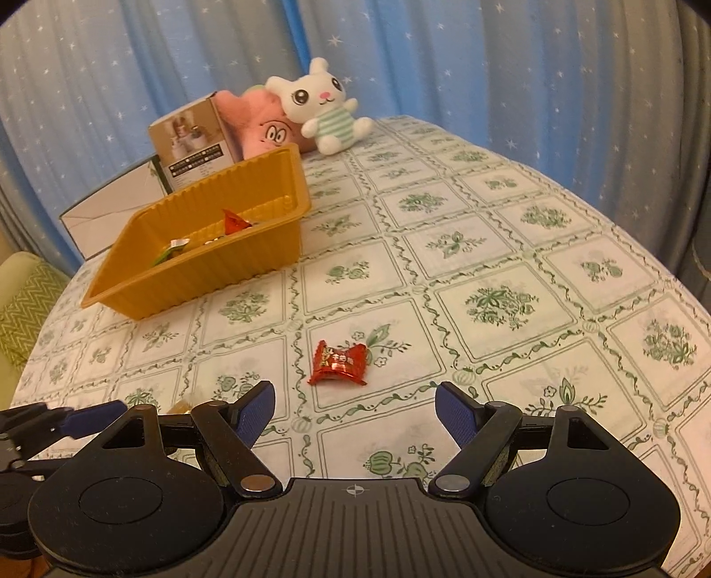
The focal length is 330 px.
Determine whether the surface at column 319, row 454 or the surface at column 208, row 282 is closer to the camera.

The surface at column 319, row 454

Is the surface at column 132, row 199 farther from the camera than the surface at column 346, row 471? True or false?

True

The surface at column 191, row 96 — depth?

67.6cm

